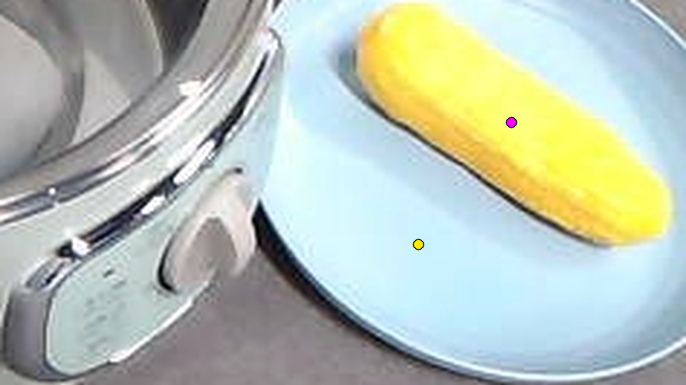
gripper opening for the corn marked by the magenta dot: 1.8 inches
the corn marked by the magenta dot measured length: 5.3 inches
